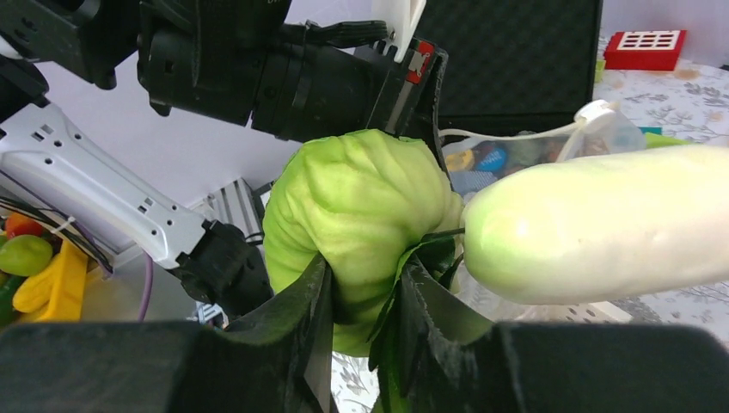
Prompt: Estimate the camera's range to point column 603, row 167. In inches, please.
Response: around 5.2 in

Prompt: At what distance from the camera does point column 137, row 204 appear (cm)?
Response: around 38.4 cm

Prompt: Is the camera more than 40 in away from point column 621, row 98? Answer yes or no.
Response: no

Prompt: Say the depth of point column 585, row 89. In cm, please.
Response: around 50.3 cm

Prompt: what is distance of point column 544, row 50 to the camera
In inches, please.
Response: around 20.0 in

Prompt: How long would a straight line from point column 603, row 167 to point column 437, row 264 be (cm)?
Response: around 6.9 cm

